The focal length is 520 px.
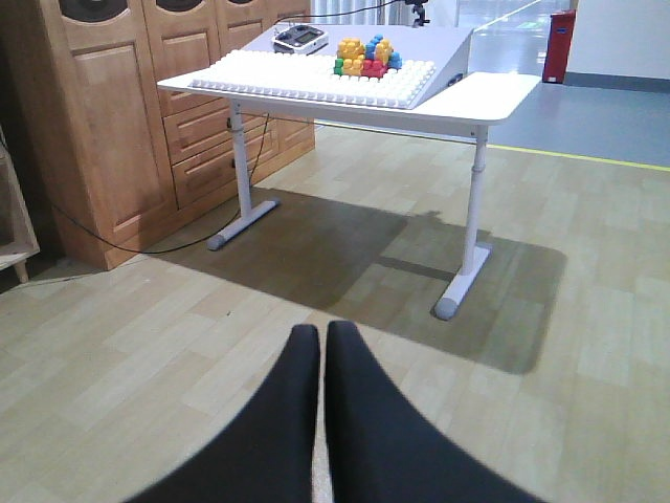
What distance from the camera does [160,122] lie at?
2.000 m

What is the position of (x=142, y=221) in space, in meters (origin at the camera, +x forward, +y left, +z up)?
(2.028, 0.703, 0.033)

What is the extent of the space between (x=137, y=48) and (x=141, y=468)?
1373 millimetres

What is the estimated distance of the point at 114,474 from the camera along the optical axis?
3.818 feet

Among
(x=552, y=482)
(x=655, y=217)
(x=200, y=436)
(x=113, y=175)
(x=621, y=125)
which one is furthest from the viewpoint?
(x=621, y=125)

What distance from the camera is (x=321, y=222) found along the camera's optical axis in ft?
7.347

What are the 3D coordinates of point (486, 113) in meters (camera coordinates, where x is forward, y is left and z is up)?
(1.307, -0.411, 0.293)

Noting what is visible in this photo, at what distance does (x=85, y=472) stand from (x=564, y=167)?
246.9 centimetres

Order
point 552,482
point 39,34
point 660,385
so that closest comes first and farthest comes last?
point 552,482 → point 660,385 → point 39,34

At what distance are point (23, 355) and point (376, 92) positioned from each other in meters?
1.263

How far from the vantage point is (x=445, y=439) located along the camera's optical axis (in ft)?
0.238

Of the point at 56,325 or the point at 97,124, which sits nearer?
the point at 56,325

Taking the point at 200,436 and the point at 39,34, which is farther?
the point at 39,34

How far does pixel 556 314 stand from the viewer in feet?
5.263

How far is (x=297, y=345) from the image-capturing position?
104 millimetres

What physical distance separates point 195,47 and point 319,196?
859 mm

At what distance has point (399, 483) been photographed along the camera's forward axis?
0.200 ft

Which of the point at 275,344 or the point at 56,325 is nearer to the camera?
the point at 275,344

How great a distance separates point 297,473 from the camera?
64 mm

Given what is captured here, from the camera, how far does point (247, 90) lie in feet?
5.253

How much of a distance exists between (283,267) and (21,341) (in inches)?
33.77

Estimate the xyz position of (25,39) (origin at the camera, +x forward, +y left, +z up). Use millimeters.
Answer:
(1591, 907, 583)

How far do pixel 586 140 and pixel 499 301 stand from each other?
73.66 inches
